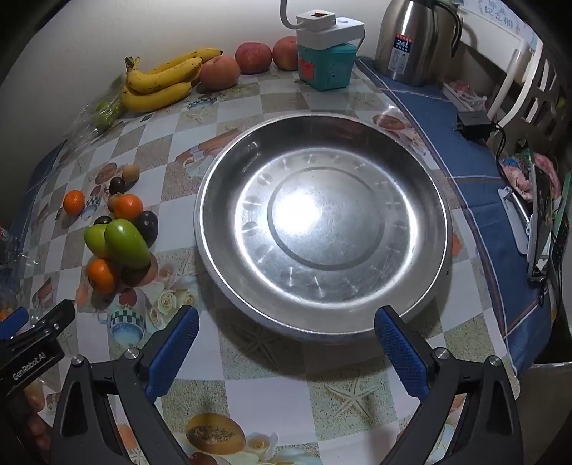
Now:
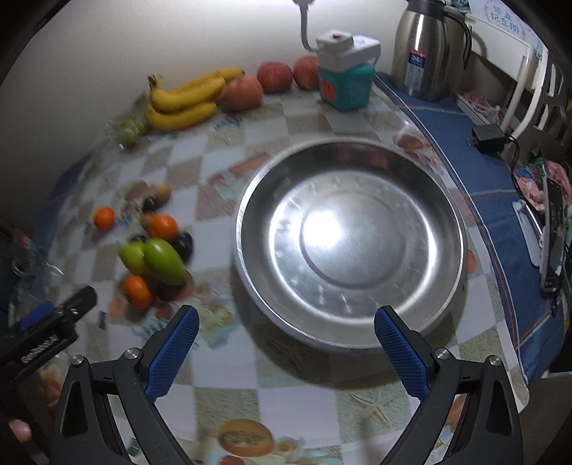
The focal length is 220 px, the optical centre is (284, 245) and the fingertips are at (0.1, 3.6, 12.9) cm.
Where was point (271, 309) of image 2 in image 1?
[236, 294]
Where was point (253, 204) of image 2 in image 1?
[219, 180]
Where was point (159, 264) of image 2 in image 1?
[121, 246]
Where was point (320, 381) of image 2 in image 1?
[292, 372]
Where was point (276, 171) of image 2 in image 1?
[245, 146]
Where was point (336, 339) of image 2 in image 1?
[309, 327]
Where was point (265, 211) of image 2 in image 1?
[233, 187]
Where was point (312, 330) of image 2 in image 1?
[283, 317]
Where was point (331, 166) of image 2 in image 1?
[305, 142]
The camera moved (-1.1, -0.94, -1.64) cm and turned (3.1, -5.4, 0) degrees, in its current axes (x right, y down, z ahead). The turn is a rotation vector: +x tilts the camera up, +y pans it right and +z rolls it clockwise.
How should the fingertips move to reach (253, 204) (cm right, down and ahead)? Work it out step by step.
Same point in image 1: (219, 180)
Lens distortion: too large to triangulate
Depth by eye ≈ 22.3 cm
Right of the camera ≈ -3.2 cm
Down from the camera ≈ -4.3 cm
Offset = (right, down, depth) − fingertips = (-3.2, -4.3, 22.3) − (0.1, 3.6, 12.9) = (-3.3, -7.9, 9.4) cm
Between the fingers? no
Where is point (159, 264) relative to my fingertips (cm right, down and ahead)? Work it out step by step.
Same point in image 1: (121, 246)
Lens distortion: too large to triangulate
Depth by eye ≈ 18.9 cm
Right of the camera ≈ -12.3 cm
Down from the camera ≈ 1.8 cm
Offset = (right, down, depth) − fingertips = (-12.3, 1.8, 18.9) − (0.1, 3.6, 12.9) = (-12.4, -1.8, 6.0) cm
Between the fingers? no
